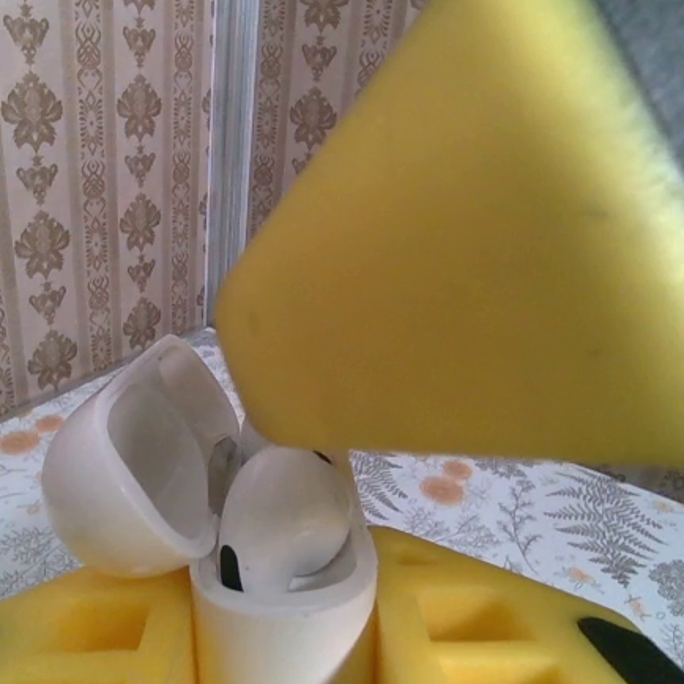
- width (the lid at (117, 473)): 2.1 centimetres.
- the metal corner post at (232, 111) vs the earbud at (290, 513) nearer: The earbud.
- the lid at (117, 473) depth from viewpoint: 5.9 centimetres.
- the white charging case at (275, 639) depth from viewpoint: 6.0 centimetres.
